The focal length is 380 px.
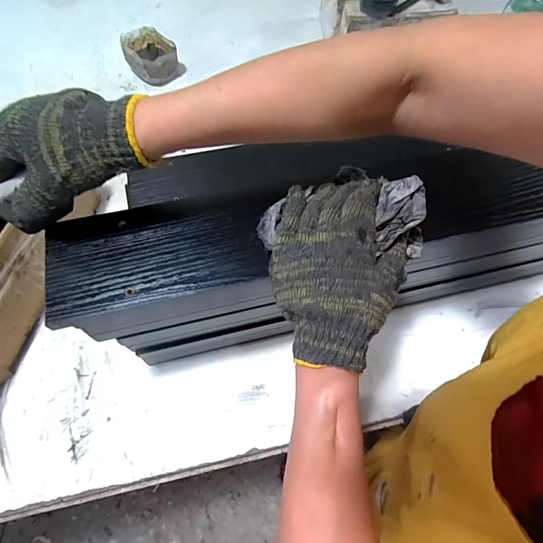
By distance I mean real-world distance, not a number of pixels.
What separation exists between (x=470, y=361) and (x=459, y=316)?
65 millimetres

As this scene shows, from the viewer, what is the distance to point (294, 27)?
2.631 ft

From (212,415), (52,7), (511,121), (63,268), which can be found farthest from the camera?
(52,7)

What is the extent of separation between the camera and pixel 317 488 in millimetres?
265

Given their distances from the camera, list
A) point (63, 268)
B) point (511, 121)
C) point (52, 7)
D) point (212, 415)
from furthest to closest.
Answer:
point (52, 7) → point (212, 415) → point (63, 268) → point (511, 121)

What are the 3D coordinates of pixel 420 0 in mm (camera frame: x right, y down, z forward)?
(275, -501, 693)

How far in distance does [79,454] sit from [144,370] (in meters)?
0.116

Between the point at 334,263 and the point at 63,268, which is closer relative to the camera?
the point at 334,263

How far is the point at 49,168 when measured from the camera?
264 mm

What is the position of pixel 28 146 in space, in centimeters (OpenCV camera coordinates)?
(-17.0, -8.7, 26.1)

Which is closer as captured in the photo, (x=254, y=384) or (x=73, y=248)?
(x=73, y=248)

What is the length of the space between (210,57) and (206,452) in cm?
71.1

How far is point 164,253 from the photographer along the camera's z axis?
0.339 metres

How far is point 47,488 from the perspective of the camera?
0.428 meters

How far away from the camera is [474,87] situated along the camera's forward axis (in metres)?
0.229

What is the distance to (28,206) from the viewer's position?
28.4 centimetres

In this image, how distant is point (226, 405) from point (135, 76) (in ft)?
2.077

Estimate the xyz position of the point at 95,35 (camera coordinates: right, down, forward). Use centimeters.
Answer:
(-36.7, -49.4, 78.4)

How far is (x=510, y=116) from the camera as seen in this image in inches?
8.71

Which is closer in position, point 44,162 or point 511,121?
point 511,121

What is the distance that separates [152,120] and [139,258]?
4.84 inches

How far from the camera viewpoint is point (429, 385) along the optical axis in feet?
1.603

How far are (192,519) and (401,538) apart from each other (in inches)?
44.74
